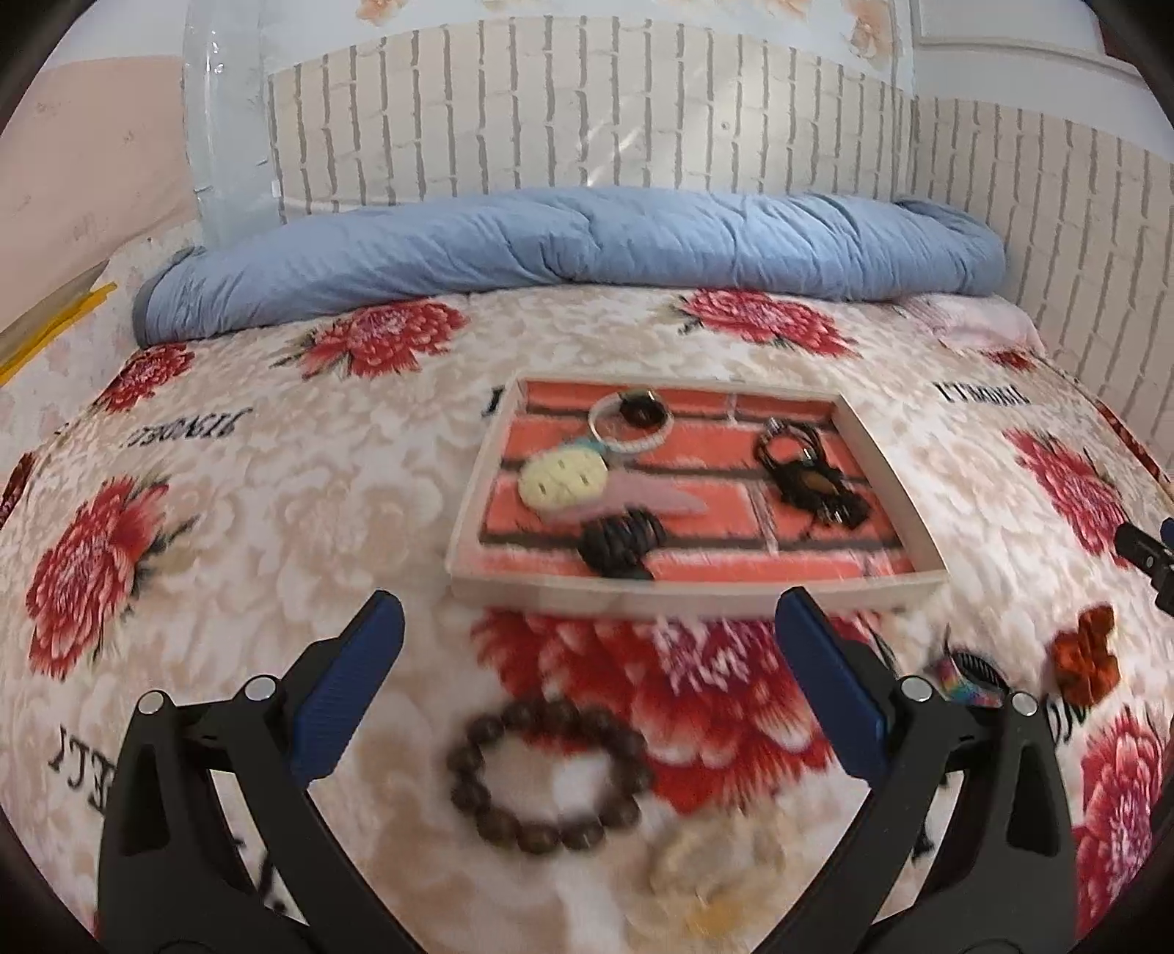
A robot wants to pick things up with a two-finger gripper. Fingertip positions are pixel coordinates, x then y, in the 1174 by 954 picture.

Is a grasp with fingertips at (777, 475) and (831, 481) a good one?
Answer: No

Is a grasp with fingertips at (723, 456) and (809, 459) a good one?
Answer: No

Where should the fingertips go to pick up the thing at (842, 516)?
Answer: [[761, 476], [845, 479]]

